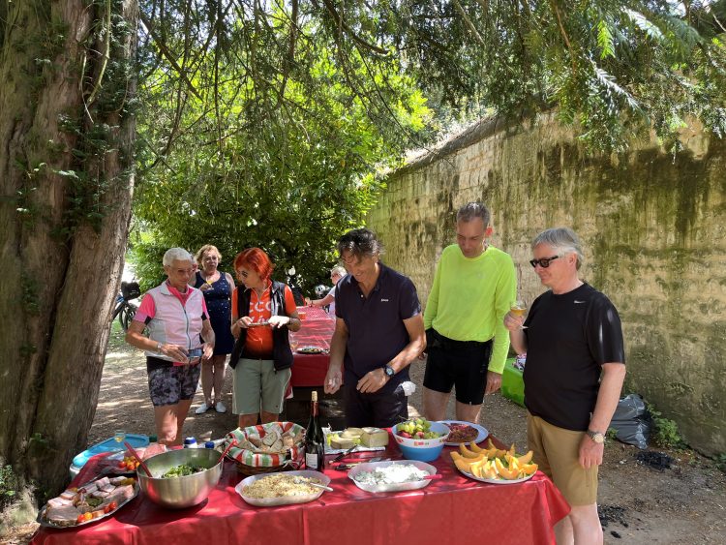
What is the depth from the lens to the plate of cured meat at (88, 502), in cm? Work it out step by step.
Edges: (38, 521), (137, 485)
Physical size across the view ≈ 39.7 cm
Size in the image = √((137 − 38)² + (521 − 485)²) = 105 px
Focal length ≈ 510 px
Depth = focal length × physical size ÷ size in the image = 510 × 39.7 ÷ 105 = 192.8 cm
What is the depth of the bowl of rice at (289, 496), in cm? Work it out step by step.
Edges: (235, 493), (330, 482)
Physical size across the view ≈ 37.7 cm
Size in the image = √((330 − 235)² + (493 − 482)²) = 96 px
Depth = focal length × physical size ÷ size in the image = 510 × 37.7 ÷ 96 = 200.3 cm
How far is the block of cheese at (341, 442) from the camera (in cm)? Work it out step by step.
Edges: (327, 438), (355, 445)
Physical size across the view ≈ 14.1 cm
Size in the image = √((355 − 327)² + (445 − 438)²) = 29 px
Depth = focal length × physical size ÷ size in the image = 510 × 14.1 ÷ 29 = 248.0 cm
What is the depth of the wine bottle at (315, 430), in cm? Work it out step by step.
Edges: (314, 390), (314, 470)
Physical size across the view ≈ 36.6 cm
Size in the image = 470 − 390 = 80 px
Depth = focal length × physical size ÷ size in the image = 510 × 36.6 ÷ 80 = 233.3 cm
